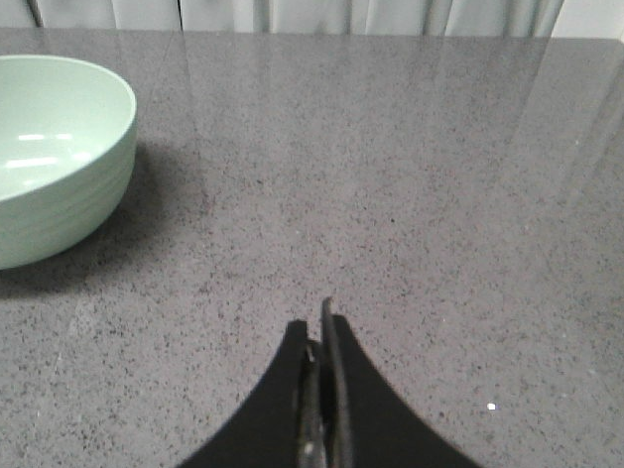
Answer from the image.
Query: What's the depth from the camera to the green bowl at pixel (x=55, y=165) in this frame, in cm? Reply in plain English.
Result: From the viewpoint of this photo, the green bowl at pixel (x=55, y=165) is 41.7 centimetres away.
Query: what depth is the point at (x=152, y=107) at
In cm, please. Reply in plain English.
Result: The range from the camera to the point at (x=152, y=107) is 53.3 centimetres.
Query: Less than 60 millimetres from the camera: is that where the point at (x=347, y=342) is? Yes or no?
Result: No
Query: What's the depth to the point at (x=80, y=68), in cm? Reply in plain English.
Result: The distance from the camera to the point at (x=80, y=68) is 38.8 centimetres.
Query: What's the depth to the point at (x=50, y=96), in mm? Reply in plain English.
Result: The point at (x=50, y=96) is at a depth of 406 millimetres.
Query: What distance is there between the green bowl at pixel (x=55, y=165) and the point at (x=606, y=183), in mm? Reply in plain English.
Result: Taking depth into account, the green bowl at pixel (x=55, y=165) and the point at (x=606, y=183) are 504 millimetres apart.
